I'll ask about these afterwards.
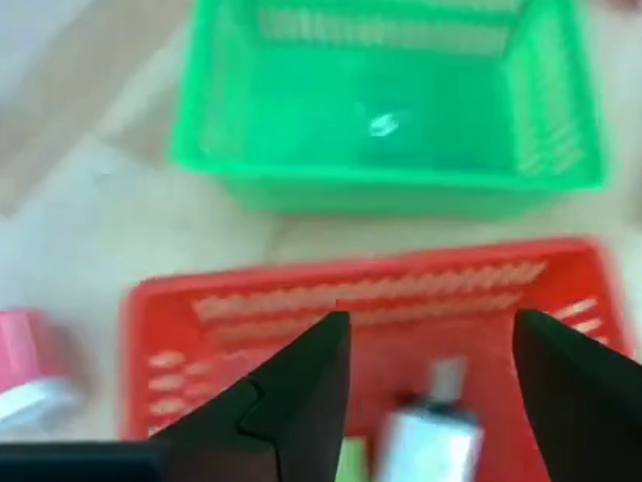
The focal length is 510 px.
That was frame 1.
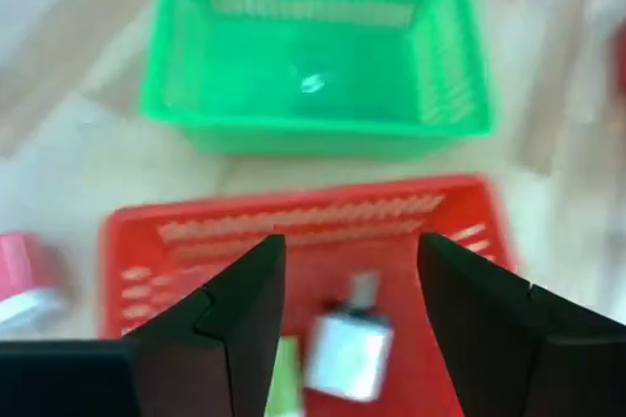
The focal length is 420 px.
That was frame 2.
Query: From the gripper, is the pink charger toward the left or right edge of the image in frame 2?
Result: left
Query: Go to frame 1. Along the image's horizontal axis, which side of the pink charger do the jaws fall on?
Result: right
